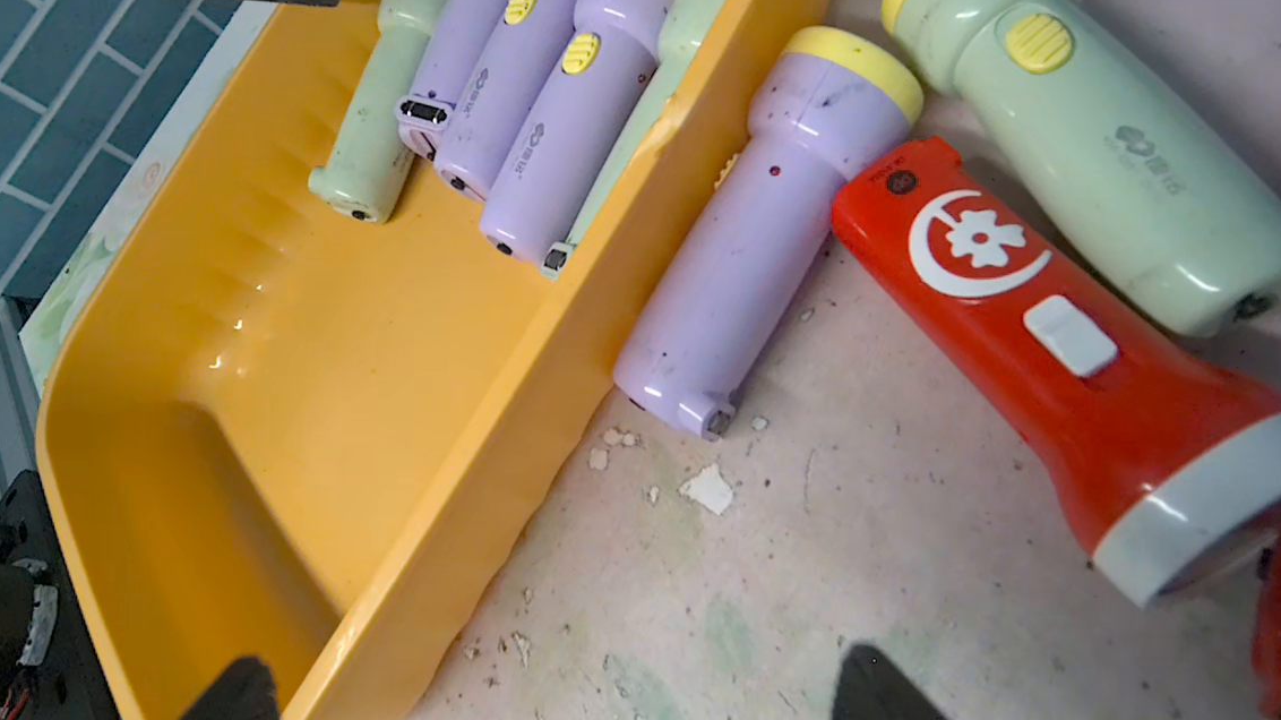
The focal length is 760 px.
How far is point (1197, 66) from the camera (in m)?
0.214
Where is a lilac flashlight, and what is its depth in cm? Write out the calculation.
Pixel: (751, 236)
Edges: (648, 410), (874, 47)
Span in the image = √((874 - 648)² + (410 - 47)²) = 428 px
Real span ≈ 11.9 cm
Distance from the camera = focal length · real span / span in the image = 760 · 11.9 / 428 = 21.1 cm
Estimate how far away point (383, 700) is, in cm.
23.4
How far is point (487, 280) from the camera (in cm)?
32.7
